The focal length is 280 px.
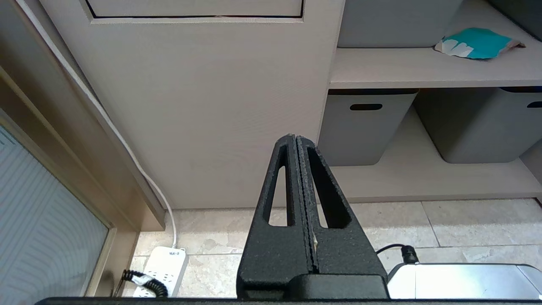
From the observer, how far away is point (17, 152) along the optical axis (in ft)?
1.397

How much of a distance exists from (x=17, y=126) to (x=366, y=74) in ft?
1.932

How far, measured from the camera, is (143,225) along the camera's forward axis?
78.6 cm

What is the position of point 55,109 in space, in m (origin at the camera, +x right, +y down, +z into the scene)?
(-0.356, -0.076, 0.447)

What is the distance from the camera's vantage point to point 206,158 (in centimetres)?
63.0

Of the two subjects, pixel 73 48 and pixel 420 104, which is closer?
pixel 73 48

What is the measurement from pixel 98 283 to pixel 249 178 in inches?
16.66

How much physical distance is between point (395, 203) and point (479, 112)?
1.118ft

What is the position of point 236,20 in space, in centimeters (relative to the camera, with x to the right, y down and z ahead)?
(-5.1, -19.7, 40.0)

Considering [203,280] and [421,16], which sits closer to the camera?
[421,16]

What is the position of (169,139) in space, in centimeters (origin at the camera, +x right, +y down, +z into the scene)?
(-21.4, -3.4, 57.3)

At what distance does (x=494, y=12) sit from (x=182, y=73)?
781mm

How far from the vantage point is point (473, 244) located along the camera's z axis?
30.18 inches

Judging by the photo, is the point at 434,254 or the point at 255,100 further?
the point at 434,254

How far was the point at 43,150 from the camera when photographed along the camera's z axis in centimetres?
46.1

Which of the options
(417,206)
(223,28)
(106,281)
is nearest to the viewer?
(223,28)

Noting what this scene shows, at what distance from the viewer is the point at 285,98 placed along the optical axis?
20.08 inches

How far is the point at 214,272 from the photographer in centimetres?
73.6

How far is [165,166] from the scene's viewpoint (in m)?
0.642

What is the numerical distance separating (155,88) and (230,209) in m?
0.465

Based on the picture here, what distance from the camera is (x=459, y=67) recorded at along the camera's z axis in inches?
21.24

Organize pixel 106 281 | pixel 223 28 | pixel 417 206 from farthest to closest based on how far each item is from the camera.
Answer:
1. pixel 417 206
2. pixel 106 281
3. pixel 223 28

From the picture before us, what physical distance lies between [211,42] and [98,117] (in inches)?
9.68
